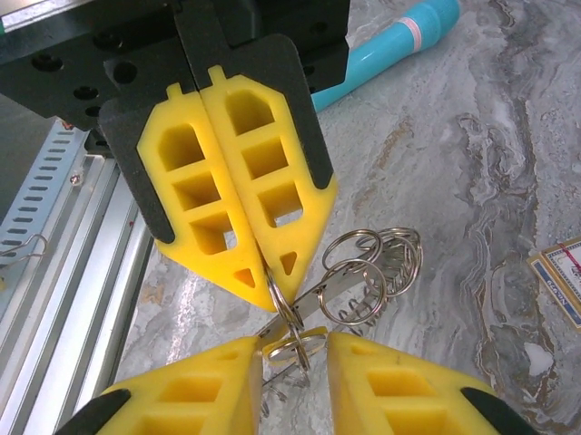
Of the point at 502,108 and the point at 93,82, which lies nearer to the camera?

the point at 93,82

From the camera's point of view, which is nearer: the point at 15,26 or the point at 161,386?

the point at 161,386

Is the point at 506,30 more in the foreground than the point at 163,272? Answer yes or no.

no

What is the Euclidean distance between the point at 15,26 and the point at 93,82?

0.8 in

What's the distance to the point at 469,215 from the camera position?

11.6 in

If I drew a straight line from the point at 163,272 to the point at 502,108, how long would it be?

13.9 in

